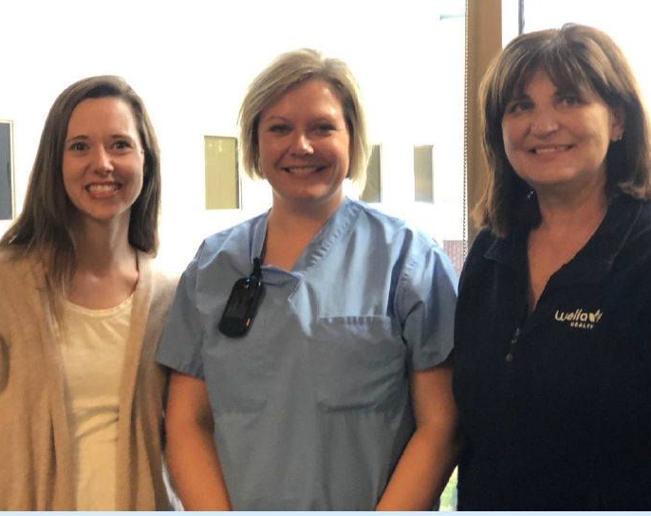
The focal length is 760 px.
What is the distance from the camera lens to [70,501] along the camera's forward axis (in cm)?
153

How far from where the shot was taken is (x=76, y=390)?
1.56m

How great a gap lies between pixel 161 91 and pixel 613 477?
4.58 ft

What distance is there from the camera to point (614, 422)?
124cm

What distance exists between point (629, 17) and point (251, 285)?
1.14m

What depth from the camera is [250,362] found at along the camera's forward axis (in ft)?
4.83

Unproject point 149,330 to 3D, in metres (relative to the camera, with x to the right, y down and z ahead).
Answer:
(-0.37, 0.15, 1.61)

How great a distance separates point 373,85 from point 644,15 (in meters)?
0.68

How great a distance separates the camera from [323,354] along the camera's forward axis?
142 cm

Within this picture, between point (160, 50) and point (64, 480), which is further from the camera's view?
point (160, 50)

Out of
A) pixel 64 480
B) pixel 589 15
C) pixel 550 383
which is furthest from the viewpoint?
pixel 589 15

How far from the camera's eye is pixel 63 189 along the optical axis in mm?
1618

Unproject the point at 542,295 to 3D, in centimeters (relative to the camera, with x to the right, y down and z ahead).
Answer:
(39, 7, 133)

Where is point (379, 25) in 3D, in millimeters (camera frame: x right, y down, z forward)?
(143, -620, 2032)

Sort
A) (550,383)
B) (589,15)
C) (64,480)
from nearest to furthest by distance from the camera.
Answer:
(550,383)
(64,480)
(589,15)

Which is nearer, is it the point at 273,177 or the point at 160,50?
the point at 273,177

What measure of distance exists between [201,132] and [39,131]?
15.4 inches

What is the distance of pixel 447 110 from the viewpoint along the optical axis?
6.57ft

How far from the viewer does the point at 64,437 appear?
1.52m

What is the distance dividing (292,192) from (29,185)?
576 mm

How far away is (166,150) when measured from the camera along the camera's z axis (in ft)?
6.47

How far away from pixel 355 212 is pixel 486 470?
58 centimetres
